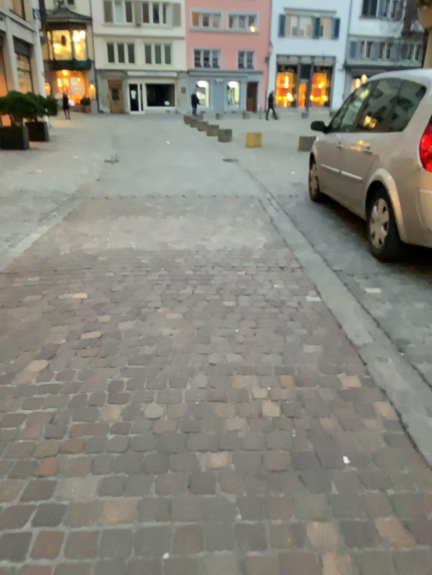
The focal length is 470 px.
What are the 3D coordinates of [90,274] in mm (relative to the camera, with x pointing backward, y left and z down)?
(-3824, 1011, -58)

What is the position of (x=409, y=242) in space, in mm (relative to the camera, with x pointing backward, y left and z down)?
(-3758, -1545, -307)

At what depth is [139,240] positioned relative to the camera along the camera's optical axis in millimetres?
4672

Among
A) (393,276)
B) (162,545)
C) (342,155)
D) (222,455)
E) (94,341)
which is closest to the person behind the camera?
(162,545)

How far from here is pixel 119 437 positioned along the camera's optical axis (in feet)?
6.37

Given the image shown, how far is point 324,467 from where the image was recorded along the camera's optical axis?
181 cm

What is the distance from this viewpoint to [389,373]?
97.6 inches

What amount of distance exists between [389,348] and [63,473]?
1.88 metres

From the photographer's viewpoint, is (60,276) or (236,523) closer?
(236,523)

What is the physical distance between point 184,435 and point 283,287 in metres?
1.81

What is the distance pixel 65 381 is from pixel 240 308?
4.22ft

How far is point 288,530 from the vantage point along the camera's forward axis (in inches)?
60.2

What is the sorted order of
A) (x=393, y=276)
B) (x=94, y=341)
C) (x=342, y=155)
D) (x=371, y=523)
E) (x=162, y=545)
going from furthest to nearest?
(x=342, y=155), (x=393, y=276), (x=94, y=341), (x=371, y=523), (x=162, y=545)

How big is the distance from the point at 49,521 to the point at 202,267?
258 centimetres

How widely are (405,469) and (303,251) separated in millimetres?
2754

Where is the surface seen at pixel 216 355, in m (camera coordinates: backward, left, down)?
(-2.60, -0.01, 0.41)

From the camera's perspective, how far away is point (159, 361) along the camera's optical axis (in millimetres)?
2521

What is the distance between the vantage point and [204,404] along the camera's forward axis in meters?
2.16

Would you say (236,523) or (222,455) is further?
(222,455)

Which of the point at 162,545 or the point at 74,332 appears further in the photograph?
the point at 74,332

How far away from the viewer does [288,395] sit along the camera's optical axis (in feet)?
7.38

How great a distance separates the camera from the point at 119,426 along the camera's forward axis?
2.01 metres

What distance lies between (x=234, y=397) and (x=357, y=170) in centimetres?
305
